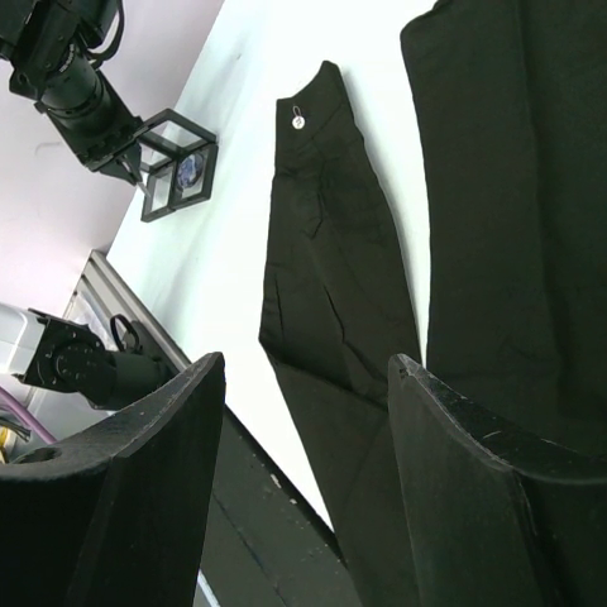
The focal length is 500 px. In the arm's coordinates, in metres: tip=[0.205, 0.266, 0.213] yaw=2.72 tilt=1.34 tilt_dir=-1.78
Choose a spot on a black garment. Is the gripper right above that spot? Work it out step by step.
Black garment: pixel (531, 190)
Going straight down, the gripper lands at: (532, 426)
Gap right in the image ≈ 0.024 m
Gap up in the image ≈ 0.147 m
Image right, in the arm's axes = (cos(yaw), sin(yaw)) = (cos(2.72), sin(2.72)) = (-0.912, 0.409)
Image up, in the arm's axes = (-sin(yaw), cos(yaw)) = (-0.409, -0.912)
Move = gap right * image right + gap up * image up = 0.024 * (-0.912, 0.409) + 0.147 * (-0.409, -0.912) = (-0.082, -0.124) m
Target = tip + move = (0.205, 0.266) + (-0.082, -0.124) = (0.123, 0.142) m
Length of the move = sqrt((-0.082)^2 + (-0.124)^2) = 0.149 m
Lined up (within 0.02 m)? 0.149 >= 0.02, so no
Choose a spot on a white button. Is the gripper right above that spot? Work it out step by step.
White button: pixel (297, 120)
Going straight down, the gripper lands at: (532, 426)
Gap right in the image ≈ -0.160 m
Gap up in the image ≈ 0.296 m
Image right, in the arm's axes = (cos(yaw), sin(yaw)) = (cos(2.72), sin(2.72)) = (-0.912, 0.409)
Image up, in the arm's axes = (-sin(yaw), cos(yaw)) = (-0.409, -0.912)
Move = gap right * image right + gap up * image up = -0.160 * (-0.912, 0.409) + 0.296 * (-0.409, -0.912) = (0.025, -0.335) m
Target = tip + move = (0.205, 0.266) + (0.025, -0.335) = (0.230, -0.069) m
Length of the move = sqrt(0.025^2 + (-0.335)^2) = 0.336 m
Lined up (within 0.02 m)? 0.336 >= 0.02, so no
